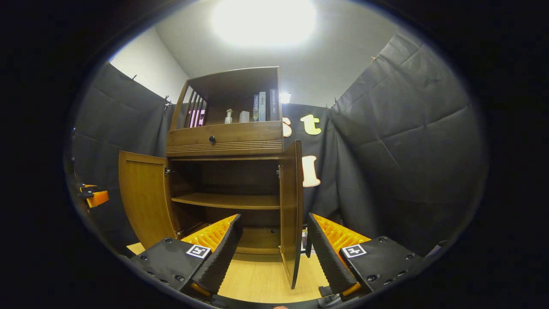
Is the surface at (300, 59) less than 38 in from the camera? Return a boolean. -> False
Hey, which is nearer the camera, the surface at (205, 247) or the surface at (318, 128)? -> The surface at (205, 247)
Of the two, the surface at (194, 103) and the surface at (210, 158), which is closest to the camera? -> The surface at (210, 158)
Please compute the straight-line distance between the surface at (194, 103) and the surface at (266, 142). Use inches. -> 25.4 in
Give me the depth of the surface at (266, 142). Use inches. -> 20.4 in
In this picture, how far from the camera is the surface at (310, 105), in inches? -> 62.2 in
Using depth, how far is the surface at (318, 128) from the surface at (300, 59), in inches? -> 44.5 in
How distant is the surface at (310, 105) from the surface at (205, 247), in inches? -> 70.4 in
